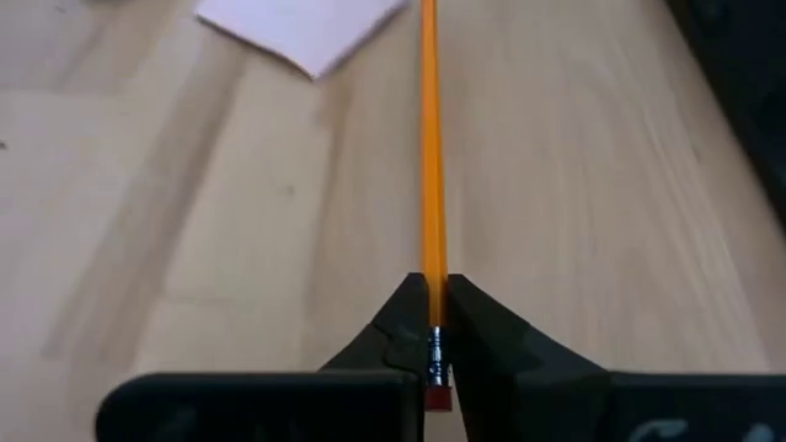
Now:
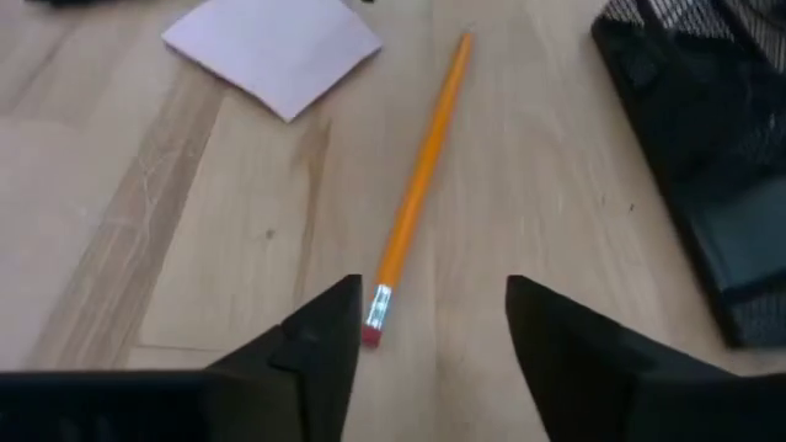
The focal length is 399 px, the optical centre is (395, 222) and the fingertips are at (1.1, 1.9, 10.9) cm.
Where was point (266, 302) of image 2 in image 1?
[284, 260]
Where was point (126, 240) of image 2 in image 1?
[157, 198]
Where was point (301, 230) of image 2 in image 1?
[323, 188]
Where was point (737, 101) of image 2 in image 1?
out of view
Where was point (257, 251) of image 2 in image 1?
[277, 209]
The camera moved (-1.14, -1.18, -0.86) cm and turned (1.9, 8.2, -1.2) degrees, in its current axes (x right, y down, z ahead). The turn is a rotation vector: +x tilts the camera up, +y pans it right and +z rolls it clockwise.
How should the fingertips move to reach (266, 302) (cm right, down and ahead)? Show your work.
Same point in image 1: (284, 260)
Lens distortion: small
Corrected for the turn = (284, 260) rotated by (-1.9, -8.2, 1.2) degrees = (218, 273)
Parallax in x = 218 - 266 = -48 px
Pixels from centre = 218 - 395 = -177 px
Depth = (focal length × move right - pixels from centre × move ahead) / parallax = (399 × (-1.14) - (-177) × (-0.86)) / (-48) = (-454.86 - 152.22) / (-48) = -607.08 / (-48) = 12.6 cm
Right of the camera = (x - centre x) × depth / focal length = (266 - 395) × 12.6 / 399 = -4.1 cm
Down from the camera = (y - centre y) × depth / focal length = (302 - 222) × 12.6 / 399 = 2.5 cm
From the fingertips = (right, down, depth) - fingertips = (-4.1, 2.5, 12.6) - (1.1, 1.9, 10.9) = (-5.2, 0.6, 1.7) cm
Between the fingers? no
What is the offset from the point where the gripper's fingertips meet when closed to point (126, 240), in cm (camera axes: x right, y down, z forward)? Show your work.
Same point in image 1: (157, 198)
Lens distortion: small
Corrected for the turn = (157, 198) rotated by (-1.9, -8.2, 1.2) degrees = (73, 203)
Parallax in x = 73 - 126 = -53 px
Pixels from centre = 73 - 395 = -322 px
Depth = (focal length × move right - pixels from centre × move ahead) / parallax = (399 × (-1.14) - (-322) × (-0.86)) / (-53) = (-454.86 - 276.92) / (-53) = -731.78 / (-53) = 13.8 cm
Right of the camera = (x - centre x) × depth / focal length = (126 - 395) × 13.8 / 399 = -9.3 cm
Down from the camera = (y - centre y) × depth / focal length = (240 - 222) × 13.8 / 399 = 0.6 cm
From the fingertips = (right, down, depth) - fingertips = (-9.3, 0.6, 13.8) - (1.1, 1.9, 10.9) = (-10.4, -1.3, 2.9) cm
Between the fingers? no
